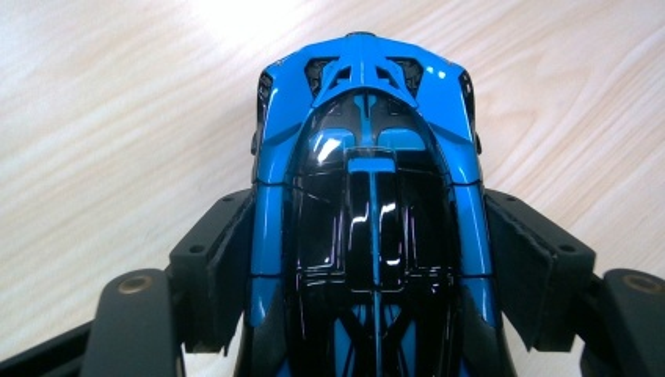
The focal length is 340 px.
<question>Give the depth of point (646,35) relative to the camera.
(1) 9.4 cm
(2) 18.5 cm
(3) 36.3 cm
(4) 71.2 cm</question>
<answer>(2) 18.5 cm</answer>
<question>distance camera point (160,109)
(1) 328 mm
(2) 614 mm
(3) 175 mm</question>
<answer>(3) 175 mm</answer>
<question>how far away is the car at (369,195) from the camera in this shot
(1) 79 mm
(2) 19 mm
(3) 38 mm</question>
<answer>(1) 79 mm</answer>
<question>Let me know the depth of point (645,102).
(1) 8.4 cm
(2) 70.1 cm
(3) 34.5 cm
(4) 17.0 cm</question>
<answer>(4) 17.0 cm</answer>
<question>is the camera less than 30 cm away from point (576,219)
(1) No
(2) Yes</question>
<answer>(2) Yes</answer>
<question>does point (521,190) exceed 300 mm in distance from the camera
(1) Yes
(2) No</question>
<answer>(2) No</answer>
